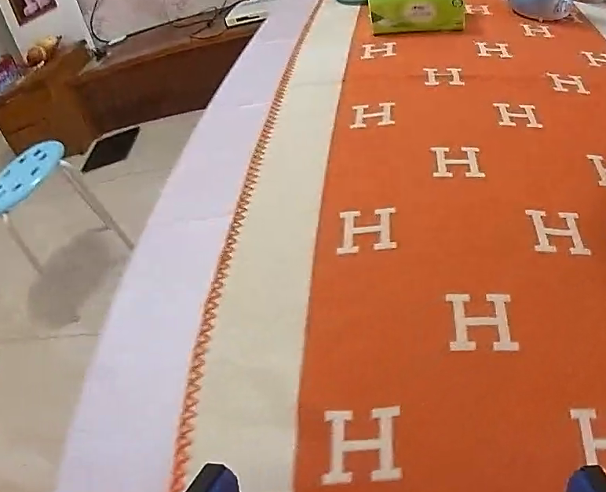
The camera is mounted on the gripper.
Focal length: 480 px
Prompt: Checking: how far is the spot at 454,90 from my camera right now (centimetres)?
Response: Somewhere near 51.1 centimetres.

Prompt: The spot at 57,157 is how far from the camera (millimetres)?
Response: It's about 1292 millimetres away.

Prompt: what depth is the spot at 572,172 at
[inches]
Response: I'd say 15.2 inches.

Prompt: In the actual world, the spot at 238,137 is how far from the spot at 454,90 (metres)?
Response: roughly 0.243 metres

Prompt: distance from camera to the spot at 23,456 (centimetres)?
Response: Around 123.2 centimetres.

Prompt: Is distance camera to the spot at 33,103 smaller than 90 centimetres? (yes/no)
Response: No.

